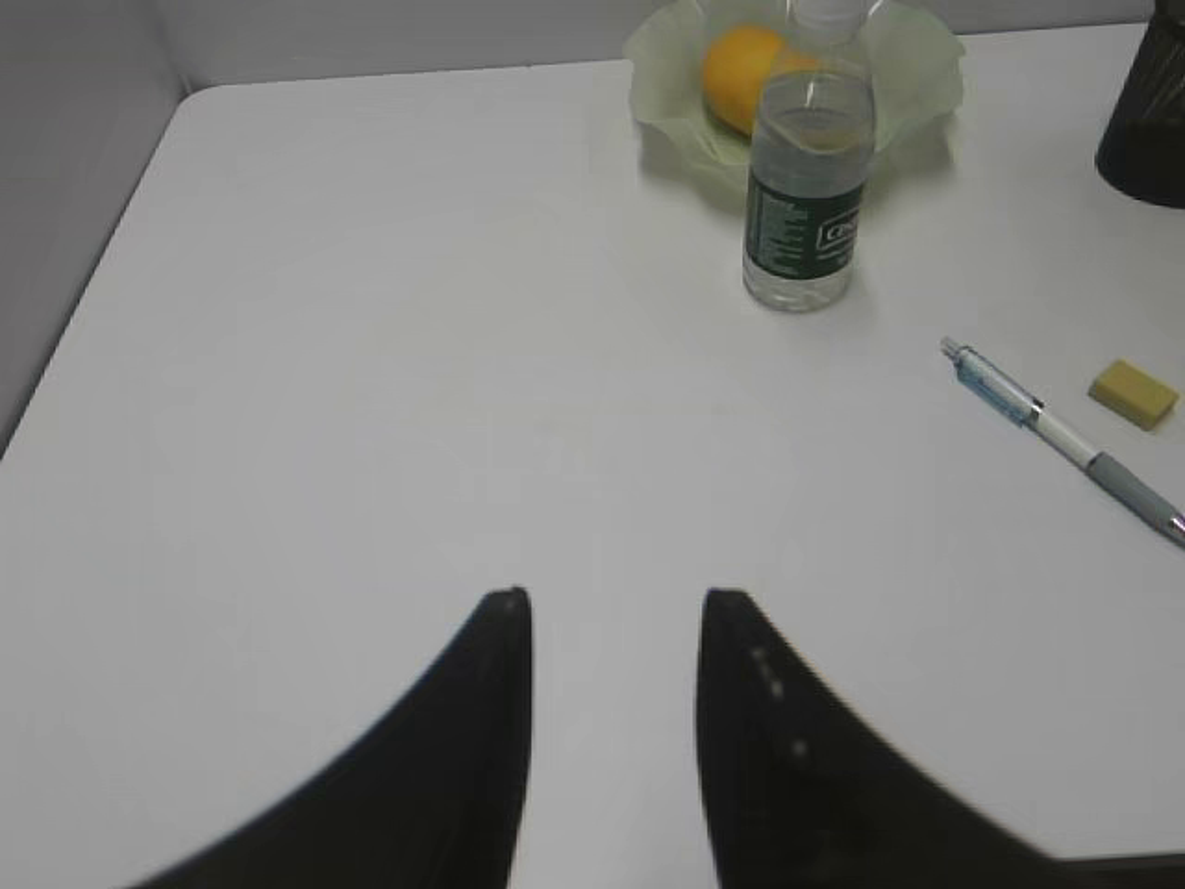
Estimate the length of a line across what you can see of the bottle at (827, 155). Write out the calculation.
Actual size ≈ 5.7 cm
Opposite edges: (751, 147), (871, 160)
Apparent size = √((871 − 751)² + (160 − 147)²) = 121 px
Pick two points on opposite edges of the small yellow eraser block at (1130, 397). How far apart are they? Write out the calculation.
Actual size ≈ 2.3 cm
Opposite edges: (1120, 415), (1145, 374)
Apparent size = √((1145 − 1120)² + (415 − 374)²) = 48 px
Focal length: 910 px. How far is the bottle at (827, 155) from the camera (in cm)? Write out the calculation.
Depth = focal length × actual size / apparent size = 910 × 5.7 / 121 = 42.9 cm
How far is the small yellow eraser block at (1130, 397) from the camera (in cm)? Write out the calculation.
Depth = focal length × actual size / apparent size = 910 × 2.3 / 48 = 43.6 cm
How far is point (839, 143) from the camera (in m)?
0.425
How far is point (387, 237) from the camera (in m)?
0.565
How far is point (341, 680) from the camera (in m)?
0.374
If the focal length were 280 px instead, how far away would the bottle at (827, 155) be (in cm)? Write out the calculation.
Depth = focal length × actual size / apparent size = 280 × 5.7 / 121 = 13.2 cm
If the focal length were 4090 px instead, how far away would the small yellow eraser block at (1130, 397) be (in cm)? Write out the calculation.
Depth = focal length × actual size / apparent size = 4090 × 2.3 / 48 = 196.0 cm
